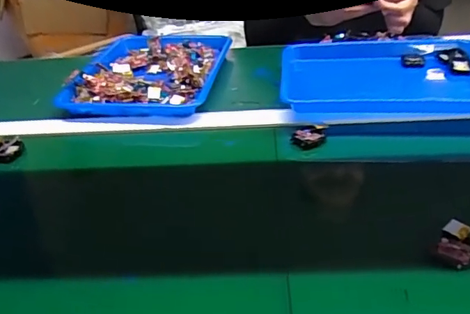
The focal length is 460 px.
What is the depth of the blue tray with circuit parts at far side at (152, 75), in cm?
85.0
